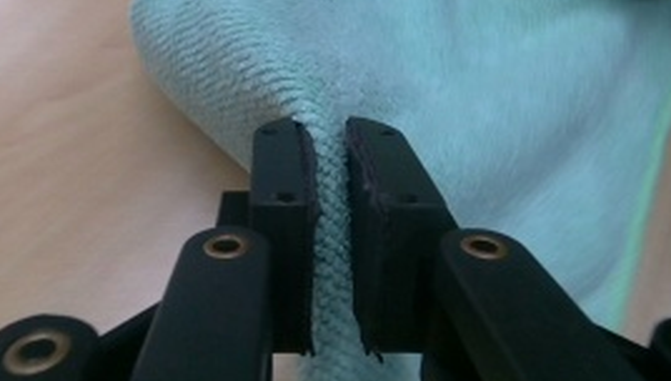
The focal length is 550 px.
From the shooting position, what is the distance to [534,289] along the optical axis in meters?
0.069

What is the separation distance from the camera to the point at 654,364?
0.065m

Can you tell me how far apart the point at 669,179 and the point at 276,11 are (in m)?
0.144

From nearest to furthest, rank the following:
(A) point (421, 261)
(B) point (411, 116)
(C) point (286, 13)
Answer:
(A) point (421, 261)
(C) point (286, 13)
(B) point (411, 116)

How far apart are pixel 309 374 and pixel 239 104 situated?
0.230 feet

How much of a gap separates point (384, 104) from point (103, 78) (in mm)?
103

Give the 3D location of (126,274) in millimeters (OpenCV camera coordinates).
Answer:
(-65, 26, 165)

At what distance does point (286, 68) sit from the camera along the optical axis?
13.6 cm

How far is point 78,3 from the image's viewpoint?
208mm

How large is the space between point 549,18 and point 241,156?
13.3 cm

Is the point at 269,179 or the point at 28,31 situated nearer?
the point at 269,179

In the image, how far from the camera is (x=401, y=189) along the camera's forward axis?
90 millimetres

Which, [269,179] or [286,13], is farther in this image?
[286,13]

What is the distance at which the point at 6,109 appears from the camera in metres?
0.186

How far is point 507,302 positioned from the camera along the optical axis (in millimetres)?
67

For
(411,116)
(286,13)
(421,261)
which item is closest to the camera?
(421,261)

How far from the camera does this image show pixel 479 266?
0.073m

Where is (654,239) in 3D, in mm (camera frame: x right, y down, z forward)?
(102, 16, 184)

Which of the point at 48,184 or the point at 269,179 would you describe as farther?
the point at 48,184

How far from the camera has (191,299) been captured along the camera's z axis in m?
0.065

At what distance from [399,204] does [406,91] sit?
11.2 centimetres

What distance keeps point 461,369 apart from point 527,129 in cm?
12.9

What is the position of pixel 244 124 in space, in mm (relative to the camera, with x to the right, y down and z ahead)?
(-24, -18, 141)
